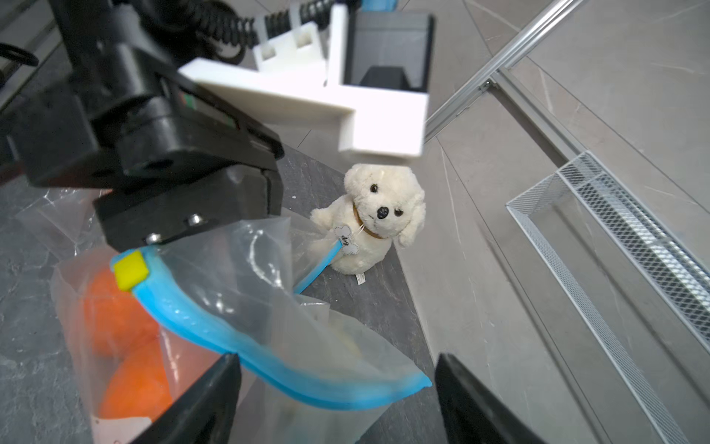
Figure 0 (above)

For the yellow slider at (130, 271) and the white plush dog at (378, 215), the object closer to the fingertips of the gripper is the yellow slider.
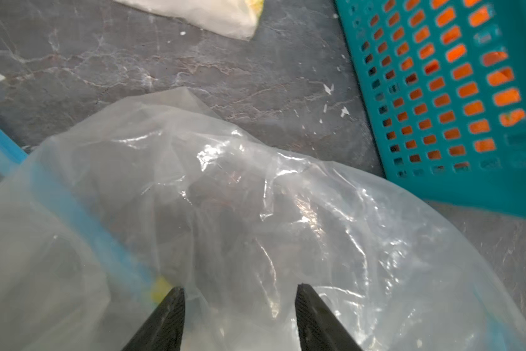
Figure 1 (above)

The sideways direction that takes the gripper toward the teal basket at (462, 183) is right.
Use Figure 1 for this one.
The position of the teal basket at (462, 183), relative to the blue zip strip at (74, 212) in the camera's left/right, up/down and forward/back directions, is 9.0in right, 0.5in up and 1.5in forward.
